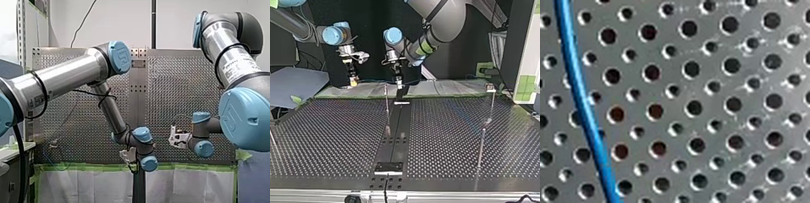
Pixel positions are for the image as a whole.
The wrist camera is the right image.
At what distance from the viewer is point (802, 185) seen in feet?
1.096

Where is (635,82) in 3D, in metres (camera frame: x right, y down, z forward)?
(-0.020, -0.009, 0.320)

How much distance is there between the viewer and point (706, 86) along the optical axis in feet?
1.055

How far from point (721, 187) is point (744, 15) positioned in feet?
0.292

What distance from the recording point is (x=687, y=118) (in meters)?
0.324

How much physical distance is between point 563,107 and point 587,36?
0.125 feet

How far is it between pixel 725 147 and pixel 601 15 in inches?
3.62

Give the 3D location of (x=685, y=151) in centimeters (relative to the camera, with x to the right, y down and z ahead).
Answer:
(0.6, 2.6, 32.8)

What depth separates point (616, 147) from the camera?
331 millimetres

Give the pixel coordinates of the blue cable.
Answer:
(578, 84)

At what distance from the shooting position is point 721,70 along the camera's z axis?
12.58 inches

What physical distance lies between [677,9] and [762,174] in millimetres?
97

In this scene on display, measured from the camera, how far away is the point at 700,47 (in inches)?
12.48

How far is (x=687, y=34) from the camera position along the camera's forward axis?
1.045ft

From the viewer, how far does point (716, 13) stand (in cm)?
31.4
